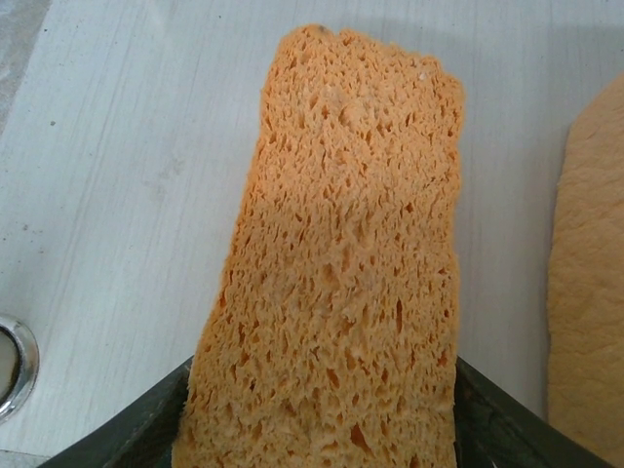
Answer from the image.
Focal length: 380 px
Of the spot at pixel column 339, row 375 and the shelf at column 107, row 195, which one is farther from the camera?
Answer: The farther one is the shelf at column 107, row 195.
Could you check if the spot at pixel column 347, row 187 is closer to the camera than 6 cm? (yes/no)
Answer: no
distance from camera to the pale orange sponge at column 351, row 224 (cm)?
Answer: 8.2 cm or so.
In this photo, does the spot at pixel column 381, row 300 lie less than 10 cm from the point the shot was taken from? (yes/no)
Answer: yes
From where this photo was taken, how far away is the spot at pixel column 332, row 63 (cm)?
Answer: Close to 9.3 cm.
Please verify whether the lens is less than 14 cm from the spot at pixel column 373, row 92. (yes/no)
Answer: yes
